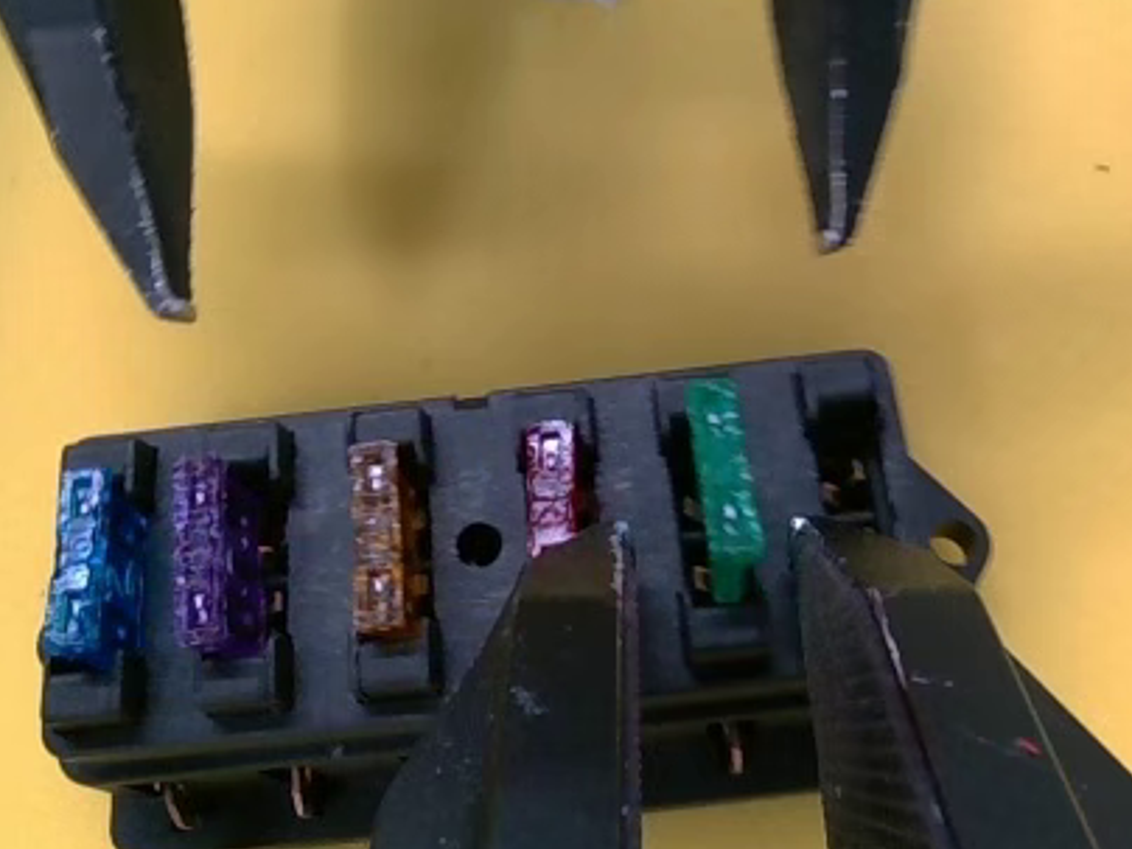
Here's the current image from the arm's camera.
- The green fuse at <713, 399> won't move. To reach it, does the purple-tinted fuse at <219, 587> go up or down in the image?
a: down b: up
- b
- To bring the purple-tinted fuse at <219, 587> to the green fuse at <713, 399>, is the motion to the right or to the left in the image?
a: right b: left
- a
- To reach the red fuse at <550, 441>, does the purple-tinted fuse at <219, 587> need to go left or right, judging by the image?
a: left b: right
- b
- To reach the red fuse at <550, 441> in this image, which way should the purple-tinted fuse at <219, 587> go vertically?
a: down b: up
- b
